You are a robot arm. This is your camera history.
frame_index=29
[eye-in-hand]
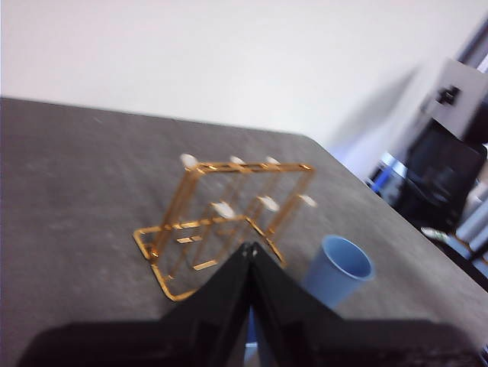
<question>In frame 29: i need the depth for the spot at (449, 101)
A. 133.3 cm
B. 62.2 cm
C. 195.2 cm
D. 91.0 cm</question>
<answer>A. 133.3 cm</answer>
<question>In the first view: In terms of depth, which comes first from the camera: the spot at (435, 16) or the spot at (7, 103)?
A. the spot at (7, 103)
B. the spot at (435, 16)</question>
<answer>A. the spot at (7, 103)</answer>
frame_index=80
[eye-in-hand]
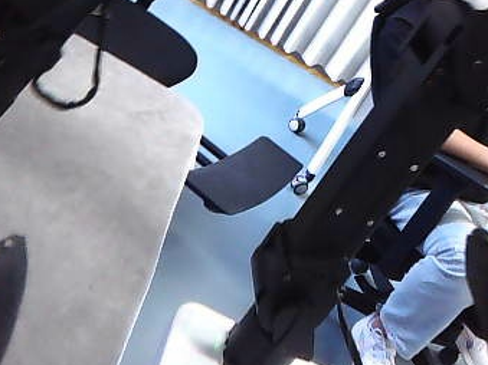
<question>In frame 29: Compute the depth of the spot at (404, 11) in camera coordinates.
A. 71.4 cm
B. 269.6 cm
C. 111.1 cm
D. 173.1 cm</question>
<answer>C. 111.1 cm</answer>
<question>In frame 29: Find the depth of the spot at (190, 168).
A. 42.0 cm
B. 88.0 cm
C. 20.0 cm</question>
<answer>A. 42.0 cm</answer>
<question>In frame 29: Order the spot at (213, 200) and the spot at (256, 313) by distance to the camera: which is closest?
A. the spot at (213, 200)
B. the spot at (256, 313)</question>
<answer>B. the spot at (256, 313)</answer>
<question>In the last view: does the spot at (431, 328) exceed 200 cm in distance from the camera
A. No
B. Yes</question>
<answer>A. No</answer>
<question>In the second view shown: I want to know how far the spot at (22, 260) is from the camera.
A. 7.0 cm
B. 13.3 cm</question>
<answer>B. 13.3 cm</answer>
